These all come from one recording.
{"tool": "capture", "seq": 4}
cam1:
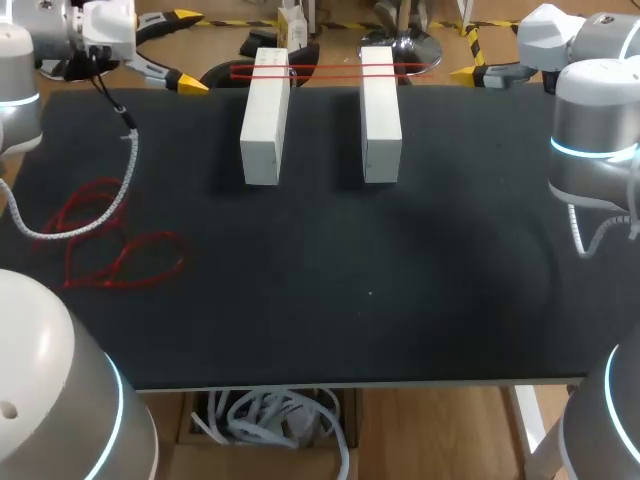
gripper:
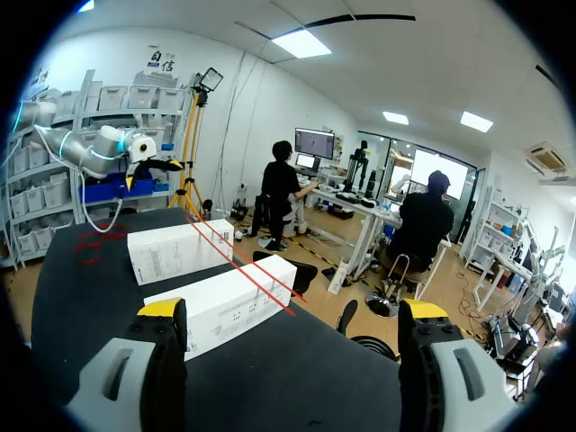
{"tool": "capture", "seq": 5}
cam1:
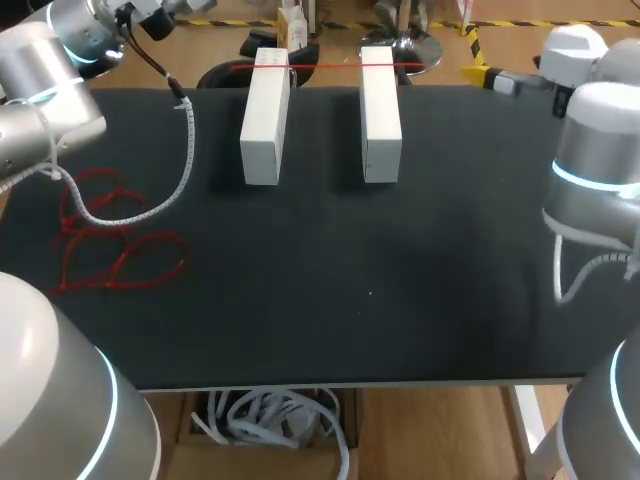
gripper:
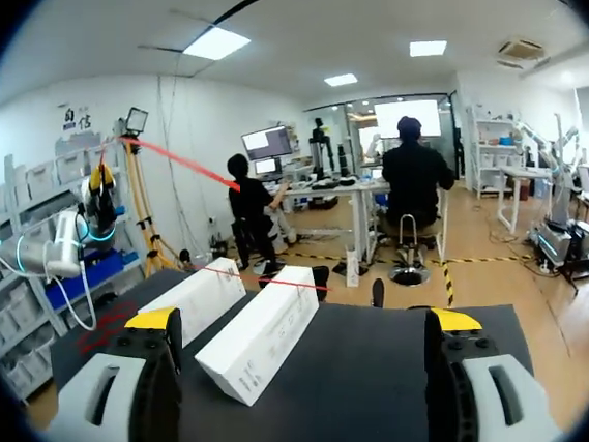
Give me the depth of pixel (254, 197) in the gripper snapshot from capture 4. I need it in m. Around 3.36m
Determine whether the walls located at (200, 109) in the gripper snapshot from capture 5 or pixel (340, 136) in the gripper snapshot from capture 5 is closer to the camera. The walls located at (200, 109) in the gripper snapshot from capture 5
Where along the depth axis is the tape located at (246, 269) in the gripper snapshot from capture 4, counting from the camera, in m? Around 0.33m
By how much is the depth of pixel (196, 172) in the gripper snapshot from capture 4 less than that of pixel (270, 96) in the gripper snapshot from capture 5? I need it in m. 1.93m
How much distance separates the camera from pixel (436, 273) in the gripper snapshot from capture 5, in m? Around 1.56m
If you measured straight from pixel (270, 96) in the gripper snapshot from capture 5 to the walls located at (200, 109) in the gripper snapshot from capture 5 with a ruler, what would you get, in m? Around 2.06m
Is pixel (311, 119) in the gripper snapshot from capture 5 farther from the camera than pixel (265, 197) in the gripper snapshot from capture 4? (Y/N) Y
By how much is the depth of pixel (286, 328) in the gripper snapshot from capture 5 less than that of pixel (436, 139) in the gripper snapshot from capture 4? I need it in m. 3.36m
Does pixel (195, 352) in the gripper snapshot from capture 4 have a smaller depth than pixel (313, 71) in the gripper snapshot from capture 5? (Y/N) Y
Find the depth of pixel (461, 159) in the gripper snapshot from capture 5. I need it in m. Around 4.15m
